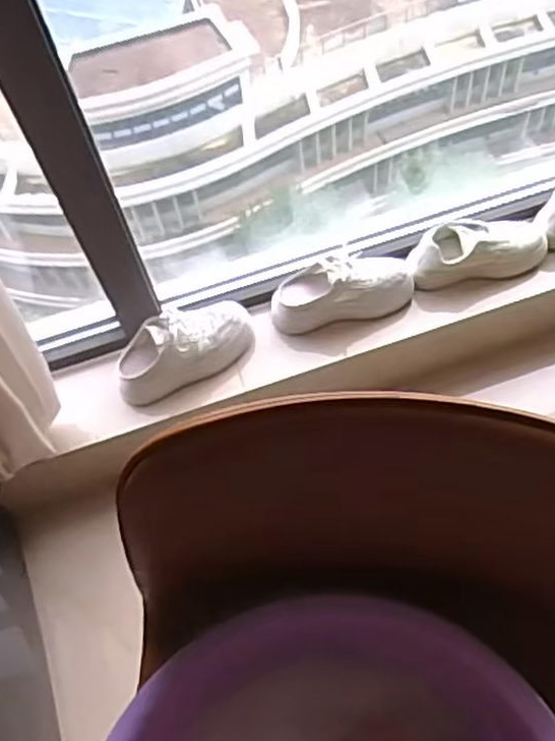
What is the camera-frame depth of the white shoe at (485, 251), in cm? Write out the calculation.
Edge pixels: (406, 262), (547, 240)
Real size across the line of sight ≈ 27.5 cm
Size in pixels = √((547 - 406)² + (262 - 240)²) = 143 px
Focal length ≈ 740 px
Distance = focal length × real size / size in pixels = 740 × 27.5 / 143 = 142.3 cm
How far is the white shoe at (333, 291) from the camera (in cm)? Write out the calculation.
Edge pixels: (270, 305), (412, 276)
Real size across the line of sight ≈ 27.3 cm
Size in pixels = √((412 - 270)² + (305 - 276)²) = 145 px
Distance = focal length × real size / size in pixels = 740 × 27.3 / 145 = 139.3 cm
